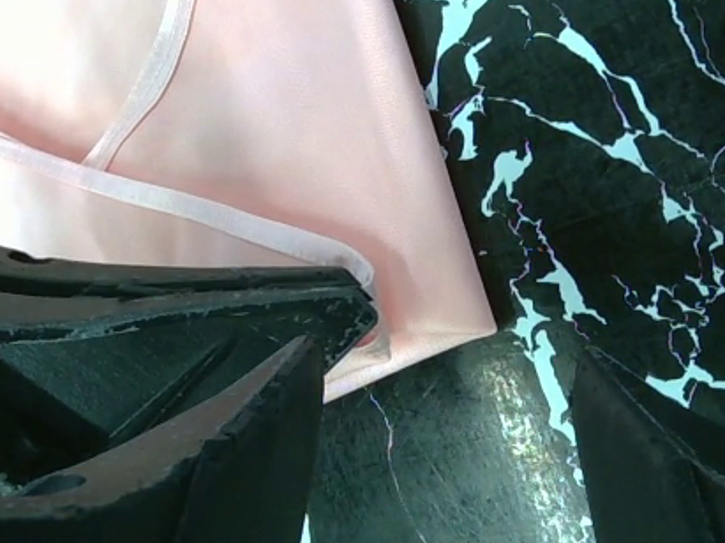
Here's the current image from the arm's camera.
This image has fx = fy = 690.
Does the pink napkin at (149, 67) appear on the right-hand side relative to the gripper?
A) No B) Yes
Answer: A) No
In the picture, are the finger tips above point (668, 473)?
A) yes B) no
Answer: A) yes
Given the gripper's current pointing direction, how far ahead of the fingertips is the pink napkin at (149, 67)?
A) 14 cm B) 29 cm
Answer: A) 14 cm
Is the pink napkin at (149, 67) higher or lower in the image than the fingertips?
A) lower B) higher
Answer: B) higher
